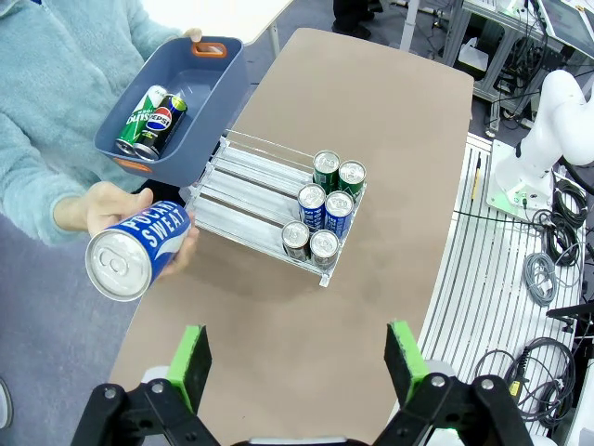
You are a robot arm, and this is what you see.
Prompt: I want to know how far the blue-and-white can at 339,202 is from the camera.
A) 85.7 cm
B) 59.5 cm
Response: B

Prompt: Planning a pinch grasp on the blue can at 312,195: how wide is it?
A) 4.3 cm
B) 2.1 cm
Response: A

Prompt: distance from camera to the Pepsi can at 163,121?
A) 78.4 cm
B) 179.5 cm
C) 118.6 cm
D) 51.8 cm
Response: D

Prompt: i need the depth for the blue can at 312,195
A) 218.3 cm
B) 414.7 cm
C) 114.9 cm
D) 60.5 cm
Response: D

